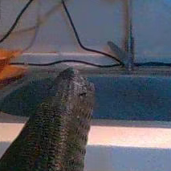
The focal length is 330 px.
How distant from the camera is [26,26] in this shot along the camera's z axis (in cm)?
91.3

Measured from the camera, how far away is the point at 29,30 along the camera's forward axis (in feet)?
2.999

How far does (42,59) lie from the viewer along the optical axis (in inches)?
36.33

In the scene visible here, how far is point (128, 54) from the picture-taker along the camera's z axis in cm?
85.2

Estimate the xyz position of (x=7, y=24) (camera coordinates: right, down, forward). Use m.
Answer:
(-0.217, -0.171, 0.922)

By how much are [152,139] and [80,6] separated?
1.800ft

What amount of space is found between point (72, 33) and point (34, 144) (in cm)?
83.4

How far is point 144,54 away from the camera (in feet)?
2.877

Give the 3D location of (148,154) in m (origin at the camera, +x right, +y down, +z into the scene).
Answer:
(0.075, 0.082, 0.384)

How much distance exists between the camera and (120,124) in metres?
0.462

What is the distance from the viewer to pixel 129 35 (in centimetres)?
84.1

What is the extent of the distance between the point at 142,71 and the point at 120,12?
0.167 m

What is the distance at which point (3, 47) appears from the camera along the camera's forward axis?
0.940 meters

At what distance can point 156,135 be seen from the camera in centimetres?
42.1

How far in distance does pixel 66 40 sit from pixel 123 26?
16.3 centimetres

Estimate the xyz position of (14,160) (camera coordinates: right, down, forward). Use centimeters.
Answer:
(-1.5, 1.5, 6.9)

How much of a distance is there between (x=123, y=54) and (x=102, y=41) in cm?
7.0
